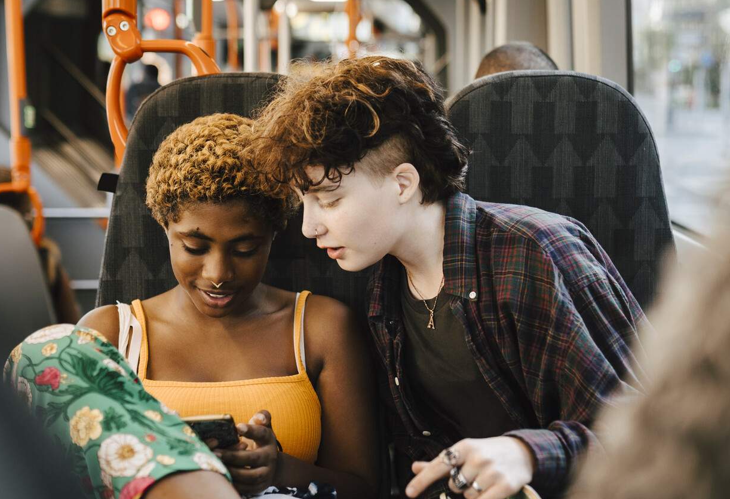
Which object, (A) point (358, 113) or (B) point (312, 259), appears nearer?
(A) point (358, 113)

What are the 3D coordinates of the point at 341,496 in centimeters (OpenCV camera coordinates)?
(-4, 39, 138)

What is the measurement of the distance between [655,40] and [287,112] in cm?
189

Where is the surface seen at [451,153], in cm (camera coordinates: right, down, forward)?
(13, -14, 130)

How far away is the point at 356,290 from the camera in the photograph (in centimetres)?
160

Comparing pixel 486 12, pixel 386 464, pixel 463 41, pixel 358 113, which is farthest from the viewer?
pixel 463 41

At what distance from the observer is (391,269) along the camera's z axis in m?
1.41

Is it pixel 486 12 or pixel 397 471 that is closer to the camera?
pixel 397 471

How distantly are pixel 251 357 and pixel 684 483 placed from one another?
108 centimetres

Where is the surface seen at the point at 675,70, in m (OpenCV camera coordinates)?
(0.90, -0.52, 2.51)

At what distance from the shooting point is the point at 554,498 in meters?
1.08

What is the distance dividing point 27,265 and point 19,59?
2.80ft

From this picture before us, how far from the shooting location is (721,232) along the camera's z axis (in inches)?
18.4

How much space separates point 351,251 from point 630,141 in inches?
24.3

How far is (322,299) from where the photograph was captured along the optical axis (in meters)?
1.51

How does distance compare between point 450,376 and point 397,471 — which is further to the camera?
point 397,471

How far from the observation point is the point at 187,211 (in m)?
1.39

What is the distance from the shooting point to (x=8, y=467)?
652 millimetres

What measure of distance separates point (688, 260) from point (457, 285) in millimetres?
762

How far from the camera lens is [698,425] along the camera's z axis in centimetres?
45

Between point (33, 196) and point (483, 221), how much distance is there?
2.96m

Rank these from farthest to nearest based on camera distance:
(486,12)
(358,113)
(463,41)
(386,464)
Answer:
(463,41), (486,12), (386,464), (358,113)

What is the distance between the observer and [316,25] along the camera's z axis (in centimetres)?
1104
